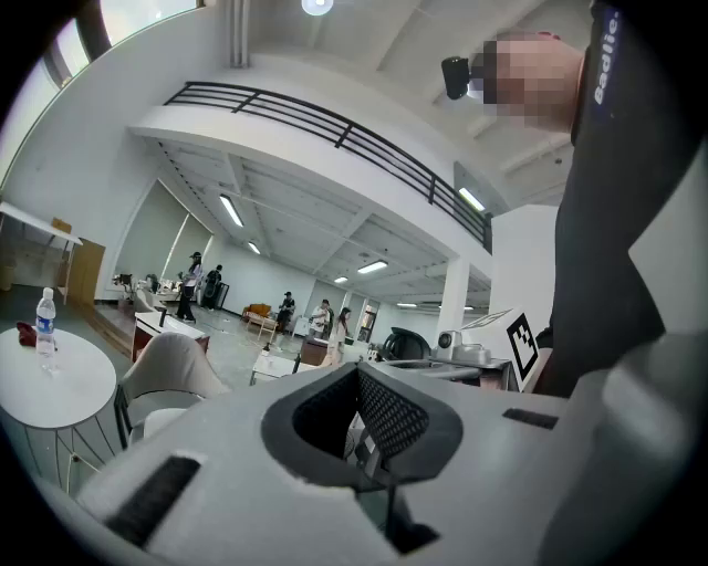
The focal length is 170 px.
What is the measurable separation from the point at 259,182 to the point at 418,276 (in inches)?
147.55

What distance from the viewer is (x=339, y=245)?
3428mm

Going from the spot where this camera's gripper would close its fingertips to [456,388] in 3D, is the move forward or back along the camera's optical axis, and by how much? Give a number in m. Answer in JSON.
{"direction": "back", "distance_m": 0.049}

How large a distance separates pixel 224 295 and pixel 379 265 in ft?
15.935

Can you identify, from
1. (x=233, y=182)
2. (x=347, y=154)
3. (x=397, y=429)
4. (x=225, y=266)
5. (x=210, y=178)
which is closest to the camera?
(x=397, y=429)

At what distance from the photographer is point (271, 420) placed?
0.148 feet

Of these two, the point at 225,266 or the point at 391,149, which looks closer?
the point at 391,149

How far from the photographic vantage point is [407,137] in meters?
2.351

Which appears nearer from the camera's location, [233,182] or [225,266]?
[233,182]

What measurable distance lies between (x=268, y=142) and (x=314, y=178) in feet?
2.198

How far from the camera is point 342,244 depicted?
3425mm

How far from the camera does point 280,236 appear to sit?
14.104 ft

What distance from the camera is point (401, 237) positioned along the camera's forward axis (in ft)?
8.831

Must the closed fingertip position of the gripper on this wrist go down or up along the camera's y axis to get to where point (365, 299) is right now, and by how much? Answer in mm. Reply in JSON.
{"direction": "down", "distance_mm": 480}

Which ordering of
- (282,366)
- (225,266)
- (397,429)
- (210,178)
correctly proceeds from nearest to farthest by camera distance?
1. (397,429)
2. (282,366)
3. (210,178)
4. (225,266)

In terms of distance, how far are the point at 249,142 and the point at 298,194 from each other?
1088 millimetres

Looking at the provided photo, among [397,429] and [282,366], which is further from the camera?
[282,366]

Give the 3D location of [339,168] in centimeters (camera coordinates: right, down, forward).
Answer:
(-15.6, -121.3, 158.6)

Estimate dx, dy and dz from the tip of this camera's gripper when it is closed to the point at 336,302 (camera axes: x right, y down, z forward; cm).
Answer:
(-52.7, 59.8, 498.7)

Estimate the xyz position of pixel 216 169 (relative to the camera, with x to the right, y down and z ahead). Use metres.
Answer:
(-2.296, -1.873, 1.996)

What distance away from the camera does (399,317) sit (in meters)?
4.993

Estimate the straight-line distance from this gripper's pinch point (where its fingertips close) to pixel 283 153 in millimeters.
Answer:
2027

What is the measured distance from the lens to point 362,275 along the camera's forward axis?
4749 mm

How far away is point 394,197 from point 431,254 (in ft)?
5.108

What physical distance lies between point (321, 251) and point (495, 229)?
4.100 meters

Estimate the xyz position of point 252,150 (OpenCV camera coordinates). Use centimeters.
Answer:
(-105.7, -137.3, 132.2)

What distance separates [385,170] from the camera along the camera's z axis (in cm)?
203.3
